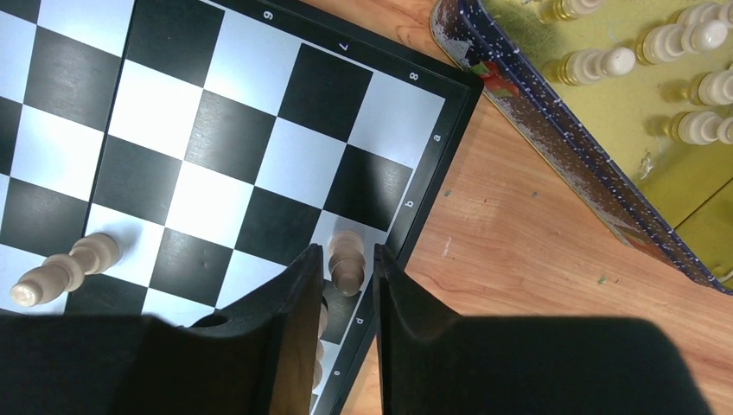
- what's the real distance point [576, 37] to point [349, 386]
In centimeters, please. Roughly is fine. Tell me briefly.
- Point [576, 37] and point [349, 386] are 20 cm apart.
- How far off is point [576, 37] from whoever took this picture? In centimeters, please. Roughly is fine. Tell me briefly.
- The z-distance from the camera to point [576, 37] is 17 cm.
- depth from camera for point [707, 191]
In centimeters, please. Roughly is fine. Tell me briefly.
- The camera sees point [707, 191] at a depth of 19 cm.
